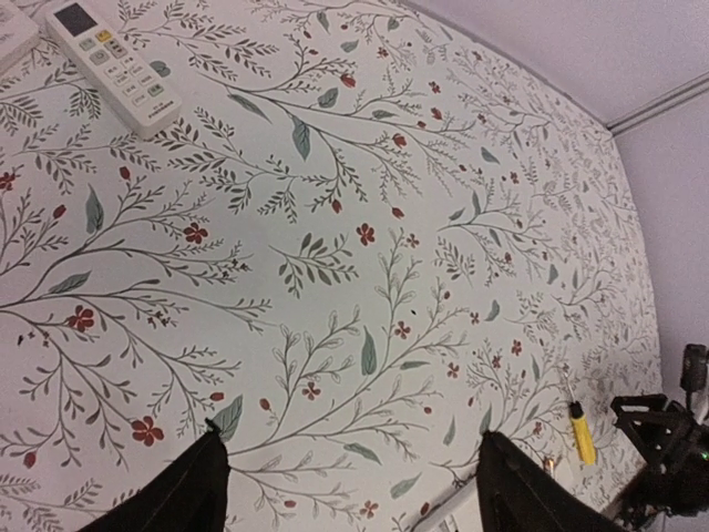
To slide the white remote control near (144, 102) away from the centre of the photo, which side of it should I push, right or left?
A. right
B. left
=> A
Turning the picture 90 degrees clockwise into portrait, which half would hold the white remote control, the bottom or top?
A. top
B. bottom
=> A
